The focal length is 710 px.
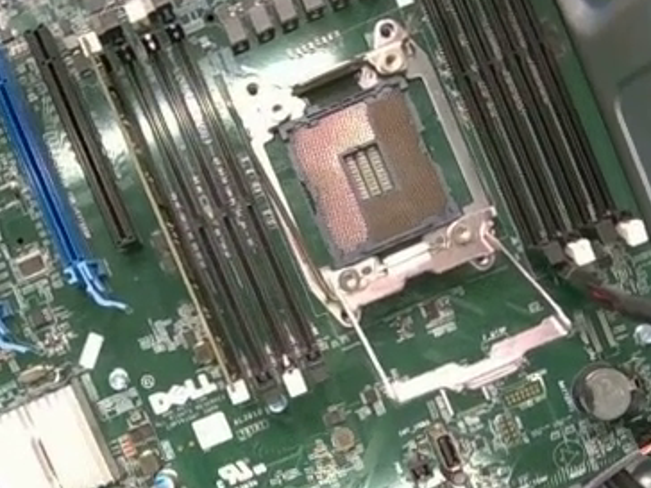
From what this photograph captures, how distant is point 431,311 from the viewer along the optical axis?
0.909ft

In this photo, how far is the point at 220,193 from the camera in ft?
0.894

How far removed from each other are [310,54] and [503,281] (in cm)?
11.5

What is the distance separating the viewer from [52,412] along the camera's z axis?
25.6 centimetres

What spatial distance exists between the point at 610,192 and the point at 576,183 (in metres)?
0.015

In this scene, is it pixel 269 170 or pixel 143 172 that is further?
pixel 269 170

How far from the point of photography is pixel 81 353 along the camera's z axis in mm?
268

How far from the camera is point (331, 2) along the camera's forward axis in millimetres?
281

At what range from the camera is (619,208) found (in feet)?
0.932

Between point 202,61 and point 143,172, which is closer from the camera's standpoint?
point 143,172

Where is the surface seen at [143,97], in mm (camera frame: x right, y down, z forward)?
(-70, -56, 274)

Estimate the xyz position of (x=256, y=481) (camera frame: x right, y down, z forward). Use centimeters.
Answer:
(-2.7, 9.4, 26.8)

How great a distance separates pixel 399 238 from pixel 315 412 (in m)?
0.075

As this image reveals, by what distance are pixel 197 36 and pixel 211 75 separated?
1.6 cm

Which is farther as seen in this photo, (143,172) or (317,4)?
(317,4)

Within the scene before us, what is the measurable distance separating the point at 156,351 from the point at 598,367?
171mm

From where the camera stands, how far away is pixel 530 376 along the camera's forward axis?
27.8 centimetres

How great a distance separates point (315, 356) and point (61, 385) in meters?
0.101

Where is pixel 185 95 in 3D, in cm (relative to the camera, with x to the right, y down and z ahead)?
(-5.5, -5.7, 27.6)

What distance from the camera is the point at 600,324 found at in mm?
281

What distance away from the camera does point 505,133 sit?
28.3 cm
